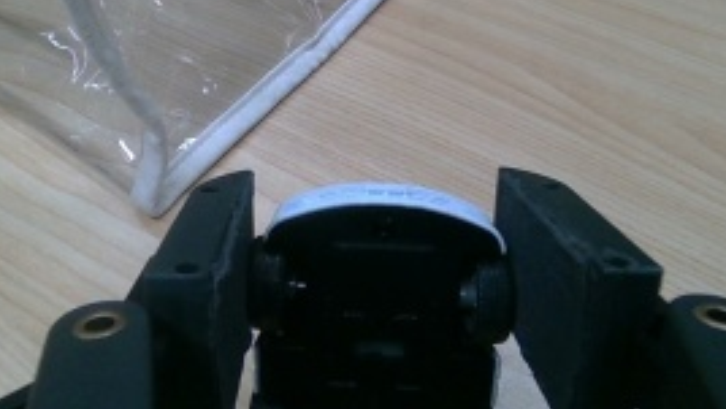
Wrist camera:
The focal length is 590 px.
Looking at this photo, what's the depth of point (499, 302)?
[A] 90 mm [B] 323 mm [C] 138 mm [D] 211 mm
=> A
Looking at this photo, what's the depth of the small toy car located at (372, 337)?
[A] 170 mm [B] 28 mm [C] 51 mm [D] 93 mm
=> D
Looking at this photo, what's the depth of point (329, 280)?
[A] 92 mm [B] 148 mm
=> A
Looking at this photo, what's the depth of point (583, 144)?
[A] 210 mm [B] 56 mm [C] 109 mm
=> A
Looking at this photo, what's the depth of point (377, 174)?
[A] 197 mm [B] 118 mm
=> A
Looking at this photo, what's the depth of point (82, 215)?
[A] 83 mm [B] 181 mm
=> B
